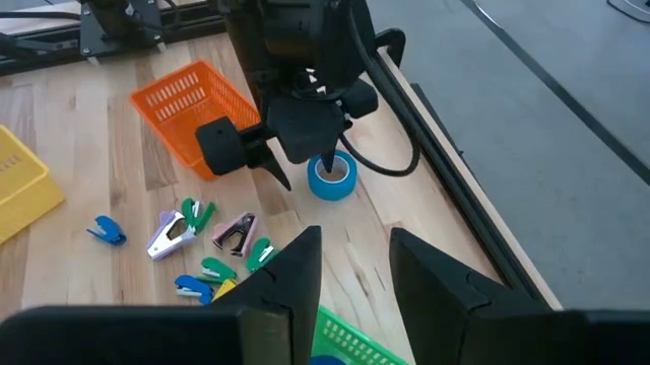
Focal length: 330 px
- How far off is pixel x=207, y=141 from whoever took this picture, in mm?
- 330 mm
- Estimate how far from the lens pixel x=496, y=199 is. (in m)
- 1.407 m
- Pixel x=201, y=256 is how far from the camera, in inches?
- 14.6 in
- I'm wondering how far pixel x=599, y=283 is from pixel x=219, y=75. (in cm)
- 149.9 cm
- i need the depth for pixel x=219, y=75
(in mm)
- 443 mm
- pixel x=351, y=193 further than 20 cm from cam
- yes
